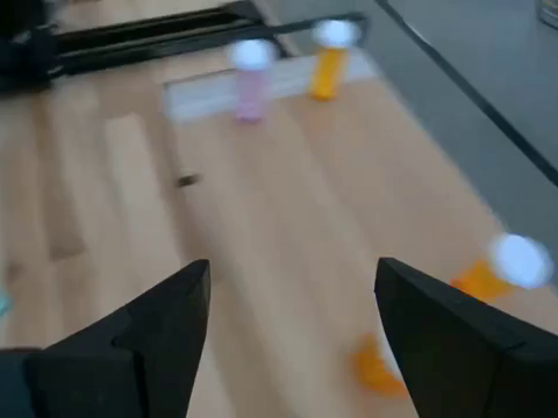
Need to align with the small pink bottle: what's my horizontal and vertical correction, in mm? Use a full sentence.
You point straight at the small pink bottle after moving 16 mm left and 68 mm up.

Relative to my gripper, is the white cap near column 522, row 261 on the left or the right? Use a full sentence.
Relative to the end effector, the white cap near column 522, row 261 falls on the right.

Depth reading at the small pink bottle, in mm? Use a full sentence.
In camera coordinates, the small pink bottle has a depth of 264 mm.

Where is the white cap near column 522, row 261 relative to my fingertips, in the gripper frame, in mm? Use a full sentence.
The TCP reaches the white cap near column 522, row 261 after a tool-frame translation of 123 mm right, 35 mm down and 74 mm forward.

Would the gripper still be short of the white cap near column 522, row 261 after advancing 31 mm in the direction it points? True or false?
True.

